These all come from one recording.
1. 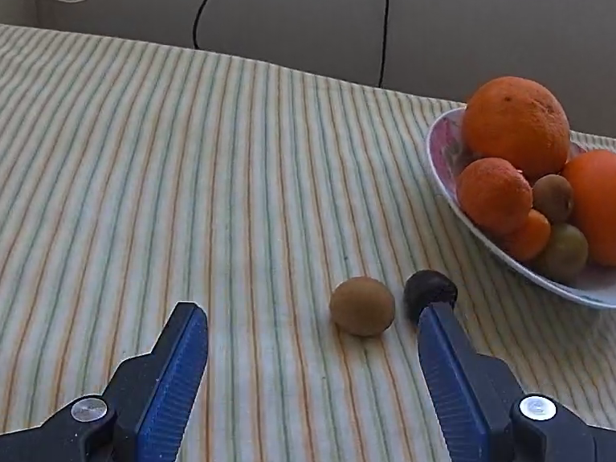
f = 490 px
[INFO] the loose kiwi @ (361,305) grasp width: 2.8 centimeters
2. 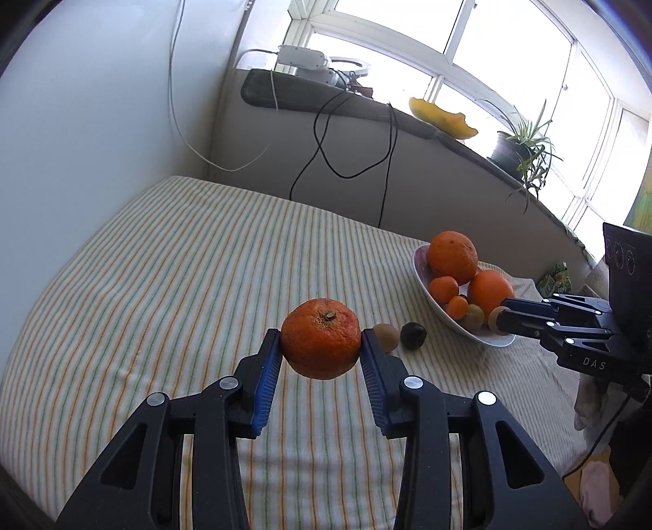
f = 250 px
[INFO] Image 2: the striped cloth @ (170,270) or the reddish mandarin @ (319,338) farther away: The striped cloth
